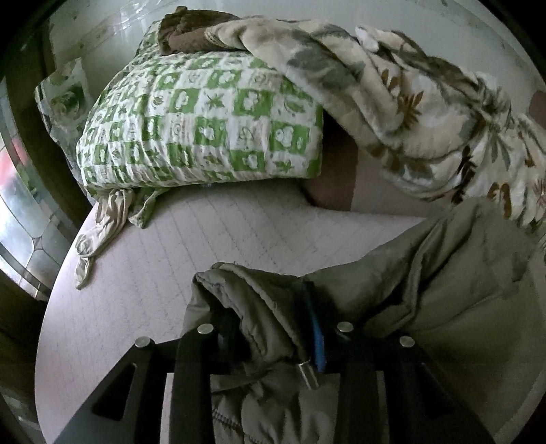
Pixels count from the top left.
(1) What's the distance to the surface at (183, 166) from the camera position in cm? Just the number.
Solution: 26.1
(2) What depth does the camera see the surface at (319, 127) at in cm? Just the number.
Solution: 21.4
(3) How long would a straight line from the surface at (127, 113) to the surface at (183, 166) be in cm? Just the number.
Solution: 14.1
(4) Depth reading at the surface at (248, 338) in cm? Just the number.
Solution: 8.5
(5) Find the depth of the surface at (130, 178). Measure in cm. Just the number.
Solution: 28.3
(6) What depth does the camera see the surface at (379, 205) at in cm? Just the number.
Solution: 34.7
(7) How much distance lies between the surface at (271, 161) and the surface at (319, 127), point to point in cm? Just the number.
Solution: 7.0
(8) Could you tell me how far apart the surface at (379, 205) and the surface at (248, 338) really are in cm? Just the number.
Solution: 34.7
